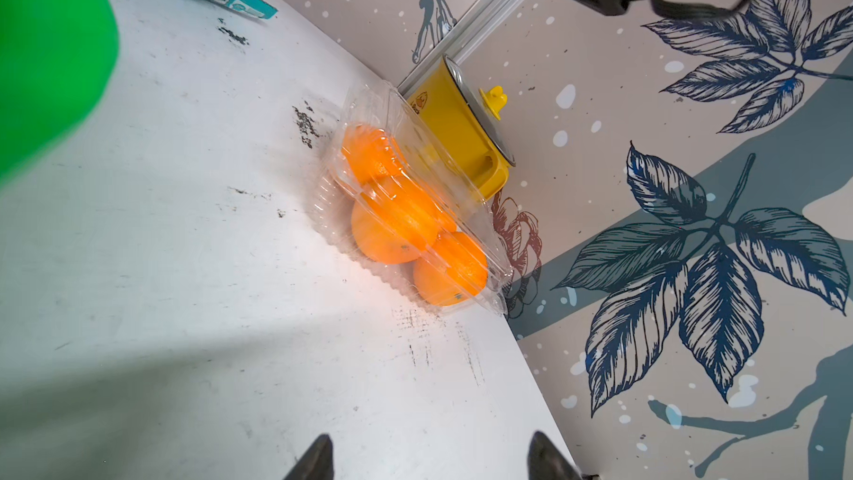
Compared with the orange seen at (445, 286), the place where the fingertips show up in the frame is lower.
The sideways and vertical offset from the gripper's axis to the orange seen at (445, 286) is 1.5 cm right and 5.5 cm down.
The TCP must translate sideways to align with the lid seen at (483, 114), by 6.8 cm right.
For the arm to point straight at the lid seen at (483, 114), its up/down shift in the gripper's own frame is 6.5 cm up.
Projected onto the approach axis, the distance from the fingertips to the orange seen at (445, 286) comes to 18.2 cm.
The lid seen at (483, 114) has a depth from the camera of 40.0 cm.
